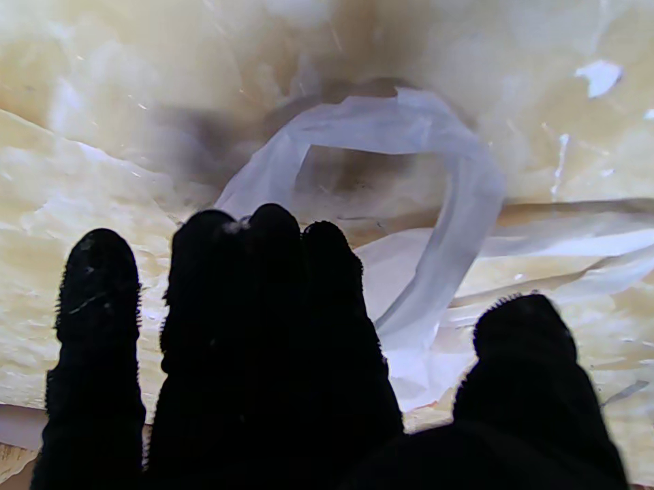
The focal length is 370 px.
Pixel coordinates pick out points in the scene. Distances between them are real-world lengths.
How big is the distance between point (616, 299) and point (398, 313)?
0.342 feet

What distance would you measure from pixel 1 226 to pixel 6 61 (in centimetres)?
10.6

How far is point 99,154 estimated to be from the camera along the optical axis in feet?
0.46

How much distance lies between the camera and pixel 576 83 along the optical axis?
0.362ft

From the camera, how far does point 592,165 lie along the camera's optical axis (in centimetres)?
13.1

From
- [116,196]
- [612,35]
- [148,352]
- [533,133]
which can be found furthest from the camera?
[148,352]

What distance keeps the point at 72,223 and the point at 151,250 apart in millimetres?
39

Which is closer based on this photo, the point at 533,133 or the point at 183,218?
the point at 533,133

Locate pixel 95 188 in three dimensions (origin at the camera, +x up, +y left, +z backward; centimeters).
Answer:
(2.5, 10.2, -15.4)

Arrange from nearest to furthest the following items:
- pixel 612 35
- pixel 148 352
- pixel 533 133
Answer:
pixel 612 35, pixel 533 133, pixel 148 352

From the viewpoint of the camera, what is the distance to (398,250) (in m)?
0.16

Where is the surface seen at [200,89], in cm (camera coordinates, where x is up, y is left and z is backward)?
(5.0, 4.1, -11.7)

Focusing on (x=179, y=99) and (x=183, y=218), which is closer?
(x=179, y=99)

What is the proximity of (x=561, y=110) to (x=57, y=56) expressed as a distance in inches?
6.18

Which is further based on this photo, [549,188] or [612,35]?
[549,188]

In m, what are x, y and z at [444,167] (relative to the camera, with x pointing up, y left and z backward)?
(0.027, -0.041, -0.135)

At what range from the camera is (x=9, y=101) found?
12.3 cm

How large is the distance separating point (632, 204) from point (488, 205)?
0.161ft

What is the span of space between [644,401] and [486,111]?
0.911ft

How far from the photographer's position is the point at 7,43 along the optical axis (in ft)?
0.35

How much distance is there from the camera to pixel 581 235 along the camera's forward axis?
0.508 feet

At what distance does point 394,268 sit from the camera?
0.16m

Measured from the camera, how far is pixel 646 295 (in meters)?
0.18
